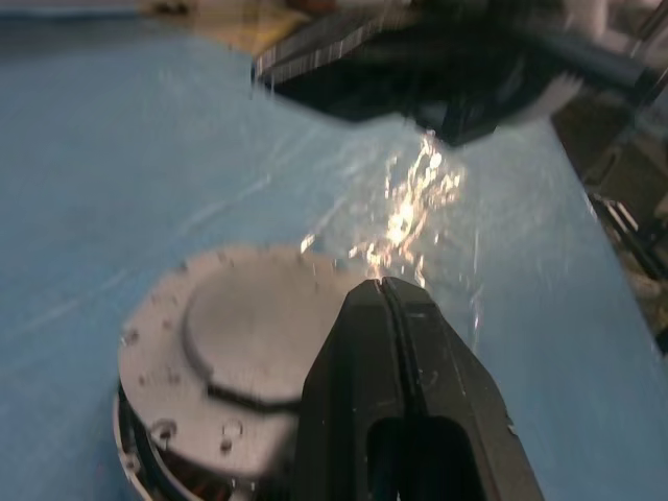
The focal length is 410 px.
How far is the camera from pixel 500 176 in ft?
1.48

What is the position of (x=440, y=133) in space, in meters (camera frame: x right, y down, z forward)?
(0.036, -0.040, 0.140)

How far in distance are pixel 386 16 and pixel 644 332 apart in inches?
11.20

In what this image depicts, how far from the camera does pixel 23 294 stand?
0.19 metres

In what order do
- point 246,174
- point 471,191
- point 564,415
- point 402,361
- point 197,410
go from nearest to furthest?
point 402,361 < point 197,410 < point 564,415 < point 246,174 < point 471,191

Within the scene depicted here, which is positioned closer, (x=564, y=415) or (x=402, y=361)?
(x=402, y=361)

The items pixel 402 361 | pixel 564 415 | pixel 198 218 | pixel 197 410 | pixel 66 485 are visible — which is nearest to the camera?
pixel 402 361

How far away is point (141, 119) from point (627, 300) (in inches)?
16.50

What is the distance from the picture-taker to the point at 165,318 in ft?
0.41

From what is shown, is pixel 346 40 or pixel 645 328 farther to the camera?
pixel 645 328

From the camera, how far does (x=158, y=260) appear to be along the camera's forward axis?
0.22m

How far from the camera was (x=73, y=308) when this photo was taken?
7.34 inches

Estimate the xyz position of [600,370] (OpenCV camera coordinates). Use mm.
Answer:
(154, 69, 238)

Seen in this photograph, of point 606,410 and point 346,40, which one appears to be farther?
point 606,410

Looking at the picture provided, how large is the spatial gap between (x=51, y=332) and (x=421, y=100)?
175 mm

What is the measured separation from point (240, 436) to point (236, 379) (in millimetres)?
14

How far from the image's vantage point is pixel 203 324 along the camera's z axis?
0.11 meters

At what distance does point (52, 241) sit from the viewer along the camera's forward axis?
8.52 inches

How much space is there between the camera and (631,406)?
0.725 ft

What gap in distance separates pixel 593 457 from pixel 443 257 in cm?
14.6

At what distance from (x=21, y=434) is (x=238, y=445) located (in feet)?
0.31

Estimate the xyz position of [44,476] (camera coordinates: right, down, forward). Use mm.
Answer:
(-94, 73, 132)

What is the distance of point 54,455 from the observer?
0.14m
